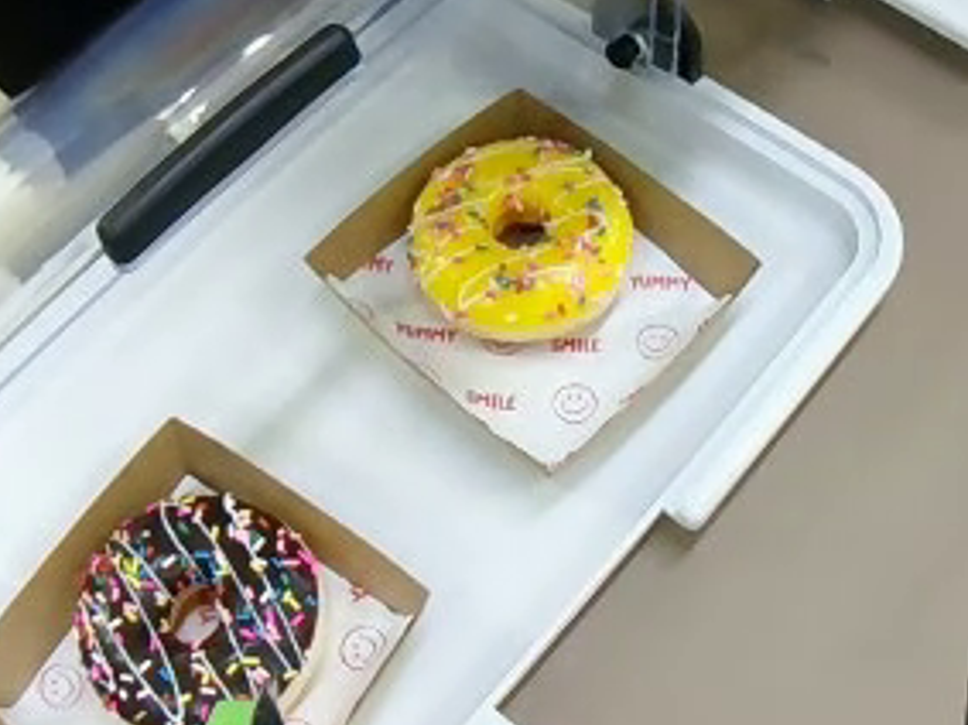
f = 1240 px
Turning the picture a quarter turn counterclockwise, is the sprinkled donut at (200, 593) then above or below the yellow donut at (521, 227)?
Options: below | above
below
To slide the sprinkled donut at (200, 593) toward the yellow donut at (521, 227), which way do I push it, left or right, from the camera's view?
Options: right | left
right
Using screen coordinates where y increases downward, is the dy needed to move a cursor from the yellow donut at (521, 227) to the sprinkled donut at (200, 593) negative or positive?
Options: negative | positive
positive
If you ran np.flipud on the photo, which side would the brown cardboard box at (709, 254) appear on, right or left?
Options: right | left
right
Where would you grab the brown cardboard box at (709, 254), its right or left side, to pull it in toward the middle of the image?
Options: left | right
left
